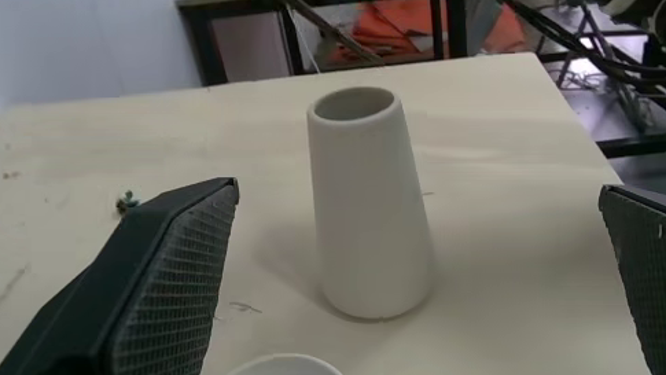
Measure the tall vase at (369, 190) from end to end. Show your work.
Physical size ≈ 15.0 cm
Edge pixels: (361, 89), (381, 317)
Apparent size = √((381 − 361)² + (317 − 89)²) = 229 px
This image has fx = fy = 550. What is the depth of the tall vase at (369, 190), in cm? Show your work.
Depth = focal length × physical size / apparent size = 550 × 15.0 / 229 = 36.0 cm
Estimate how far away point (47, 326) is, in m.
0.060
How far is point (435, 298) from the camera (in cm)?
37.8
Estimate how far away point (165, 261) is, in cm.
7.0
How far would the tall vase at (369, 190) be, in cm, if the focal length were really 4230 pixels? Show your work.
Depth = focal length × physical size / apparent size = 4230 × 15.0 / 229 = 277.1 cm
